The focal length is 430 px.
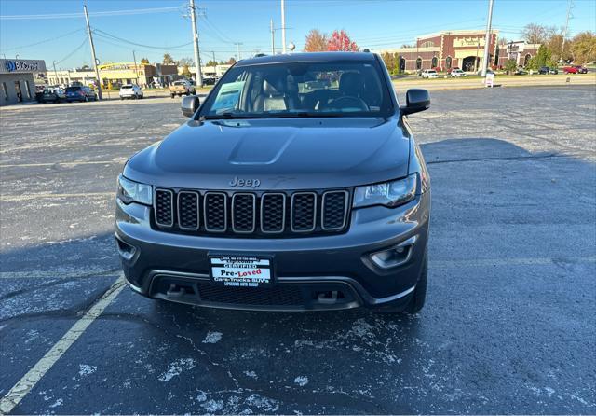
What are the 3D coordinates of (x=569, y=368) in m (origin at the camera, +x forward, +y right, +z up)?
(2.42, 1.52, -0.90)

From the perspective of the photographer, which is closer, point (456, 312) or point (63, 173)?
point (456, 312)

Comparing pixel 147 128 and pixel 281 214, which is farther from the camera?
pixel 147 128

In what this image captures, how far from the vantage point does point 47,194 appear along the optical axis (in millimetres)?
6590

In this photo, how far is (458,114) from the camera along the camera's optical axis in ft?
52.9

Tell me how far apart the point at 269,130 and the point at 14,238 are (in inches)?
138

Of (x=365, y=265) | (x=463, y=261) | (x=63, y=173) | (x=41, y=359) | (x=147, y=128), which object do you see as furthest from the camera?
(x=147, y=128)

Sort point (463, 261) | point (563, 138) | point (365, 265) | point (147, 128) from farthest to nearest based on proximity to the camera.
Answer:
1. point (147, 128)
2. point (563, 138)
3. point (463, 261)
4. point (365, 265)

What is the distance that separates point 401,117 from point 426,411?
222 centimetres

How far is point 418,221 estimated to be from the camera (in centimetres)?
239

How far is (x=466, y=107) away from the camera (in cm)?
1859

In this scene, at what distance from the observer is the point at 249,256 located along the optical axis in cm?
224

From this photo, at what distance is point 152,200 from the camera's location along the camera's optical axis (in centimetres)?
250

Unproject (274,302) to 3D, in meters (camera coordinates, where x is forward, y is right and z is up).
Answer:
(2.39, -0.13, -0.52)

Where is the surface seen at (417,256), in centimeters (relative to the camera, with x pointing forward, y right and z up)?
(241, 66, -27)

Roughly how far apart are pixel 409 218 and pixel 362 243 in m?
0.32

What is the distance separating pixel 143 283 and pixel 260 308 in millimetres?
713

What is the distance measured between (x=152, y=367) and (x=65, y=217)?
11.7ft

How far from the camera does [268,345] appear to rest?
2738 millimetres

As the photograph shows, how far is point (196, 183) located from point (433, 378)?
1.69 metres

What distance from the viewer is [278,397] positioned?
2.30 metres

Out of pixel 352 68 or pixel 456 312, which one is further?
pixel 352 68

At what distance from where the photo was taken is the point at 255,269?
2.26 meters
